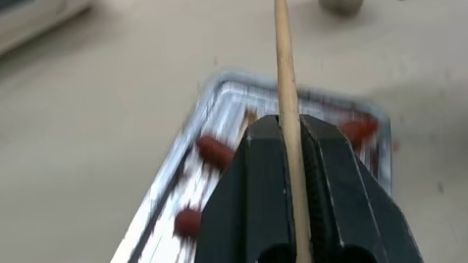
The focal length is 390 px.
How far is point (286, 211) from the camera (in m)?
0.063
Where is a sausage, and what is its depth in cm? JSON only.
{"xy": [215, 153], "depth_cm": 24.0}
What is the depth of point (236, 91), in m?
0.290
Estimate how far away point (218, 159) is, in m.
0.239
